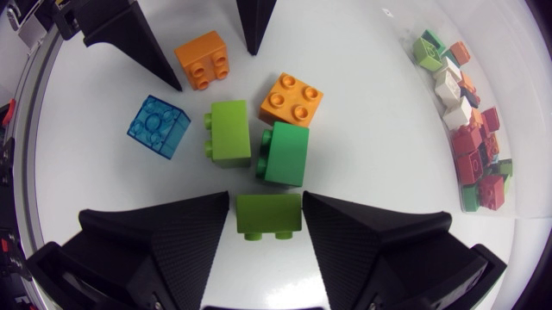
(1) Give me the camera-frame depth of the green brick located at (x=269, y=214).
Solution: About 0.089 meters.
